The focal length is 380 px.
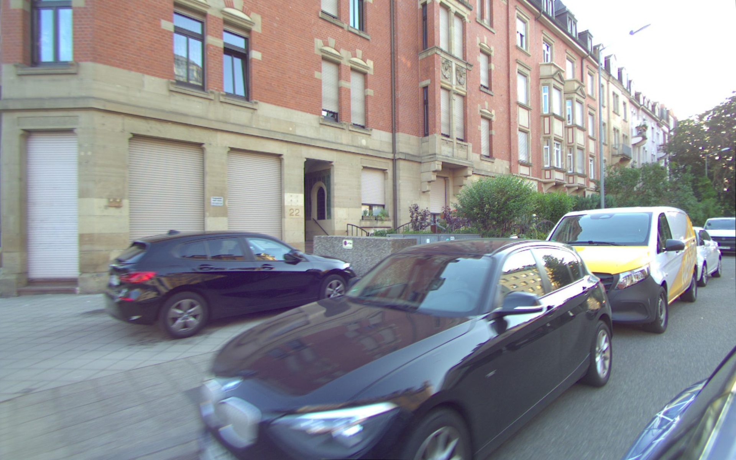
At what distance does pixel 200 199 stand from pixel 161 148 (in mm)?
1611

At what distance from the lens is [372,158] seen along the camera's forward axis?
49.6 ft

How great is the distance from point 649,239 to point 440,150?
10.9m

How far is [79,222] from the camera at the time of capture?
896cm

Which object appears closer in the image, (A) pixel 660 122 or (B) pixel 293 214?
(B) pixel 293 214

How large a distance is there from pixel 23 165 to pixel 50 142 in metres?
0.78

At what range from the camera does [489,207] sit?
30.6ft

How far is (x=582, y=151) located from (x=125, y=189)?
30.8 metres

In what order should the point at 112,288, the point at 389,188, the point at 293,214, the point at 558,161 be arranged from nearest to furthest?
the point at 112,288 < the point at 293,214 < the point at 389,188 < the point at 558,161

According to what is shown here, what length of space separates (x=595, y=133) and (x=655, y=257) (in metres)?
31.8

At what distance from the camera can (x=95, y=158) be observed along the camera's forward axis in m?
8.99

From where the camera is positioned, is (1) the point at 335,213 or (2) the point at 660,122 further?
(2) the point at 660,122

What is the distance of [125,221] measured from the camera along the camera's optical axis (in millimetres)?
9410

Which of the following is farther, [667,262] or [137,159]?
[137,159]

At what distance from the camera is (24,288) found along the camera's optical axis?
8.92m

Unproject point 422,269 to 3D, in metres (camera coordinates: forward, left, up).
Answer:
(4.10, -0.64, -0.46)

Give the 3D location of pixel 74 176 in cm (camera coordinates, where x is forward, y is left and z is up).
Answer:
(922, 700, 114)

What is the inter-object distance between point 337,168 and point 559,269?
10.7 m

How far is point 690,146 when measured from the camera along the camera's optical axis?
3822cm

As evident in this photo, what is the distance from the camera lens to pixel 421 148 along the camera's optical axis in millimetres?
16604

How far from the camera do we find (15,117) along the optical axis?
9.02 m

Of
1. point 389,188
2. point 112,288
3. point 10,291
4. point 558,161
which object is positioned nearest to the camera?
point 112,288

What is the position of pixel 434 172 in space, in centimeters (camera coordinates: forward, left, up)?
(1628, -308, 219)
